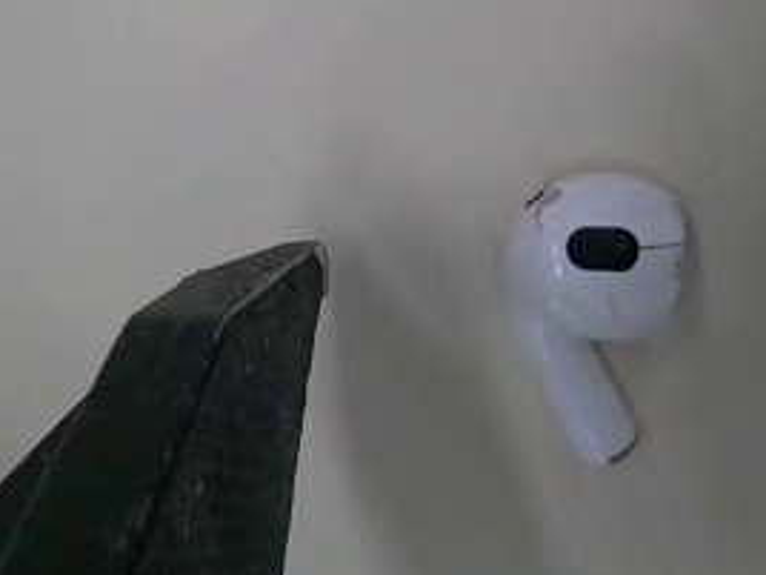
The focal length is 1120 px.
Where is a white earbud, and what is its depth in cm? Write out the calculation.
Pixel: (595, 241)
Endpoints: (508, 287), (661, 334)
Span in the image = √((661 - 508)² + (334 - 287)²) = 160 px
True span ≈ 1.5 cm
Depth = focal length × true span / span in the image = 1120 × 1.5 / 160 = 10.5 cm
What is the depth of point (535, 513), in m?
0.114
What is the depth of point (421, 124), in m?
0.104
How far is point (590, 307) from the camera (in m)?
0.102
